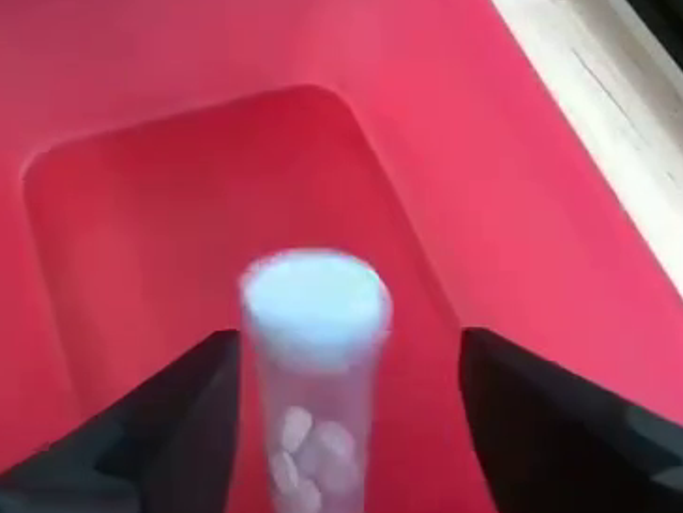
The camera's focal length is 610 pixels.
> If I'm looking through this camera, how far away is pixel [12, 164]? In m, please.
approximately 0.171 meters
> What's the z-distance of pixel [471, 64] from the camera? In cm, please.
approximately 15.6 centimeters
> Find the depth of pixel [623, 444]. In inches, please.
approximately 2.6 inches
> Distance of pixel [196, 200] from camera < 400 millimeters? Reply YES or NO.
YES
